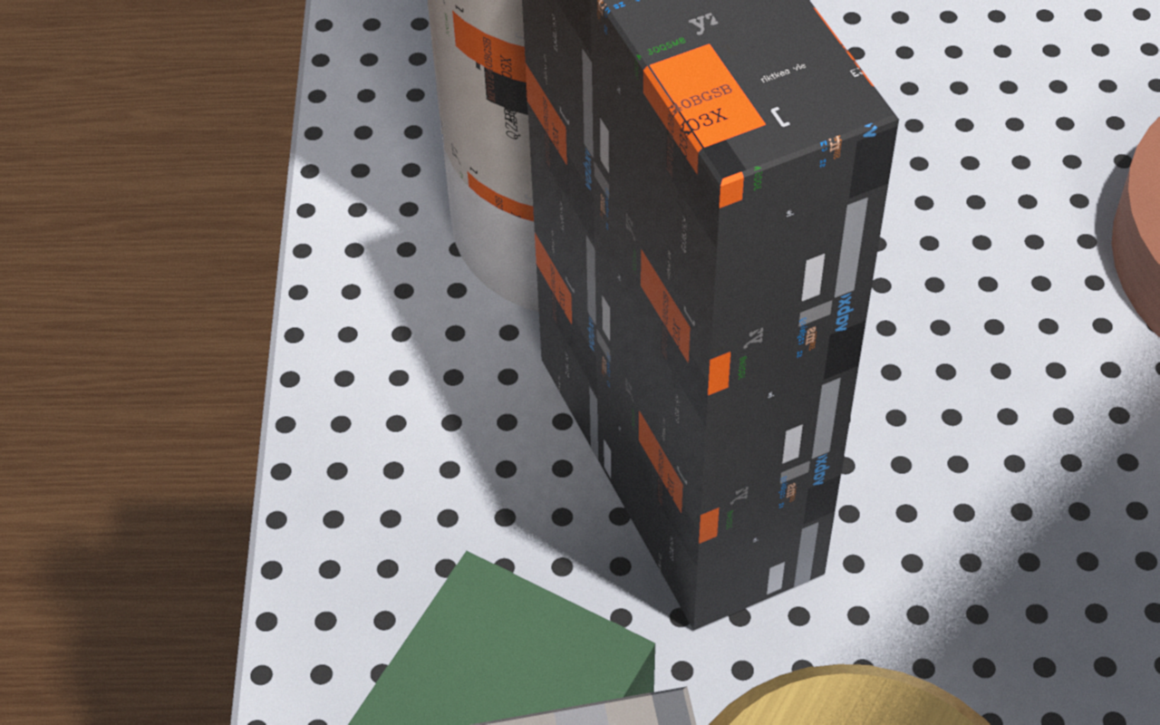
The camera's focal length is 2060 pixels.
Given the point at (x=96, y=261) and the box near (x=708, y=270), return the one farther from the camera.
The point at (x=96, y=261).
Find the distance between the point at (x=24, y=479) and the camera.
154.0 cm.
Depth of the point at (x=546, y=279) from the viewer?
52.7 cm.
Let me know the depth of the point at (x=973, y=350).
56.7 cm.
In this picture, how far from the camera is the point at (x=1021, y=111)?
61.8 cm.
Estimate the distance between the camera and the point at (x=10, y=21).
181.7 cm.
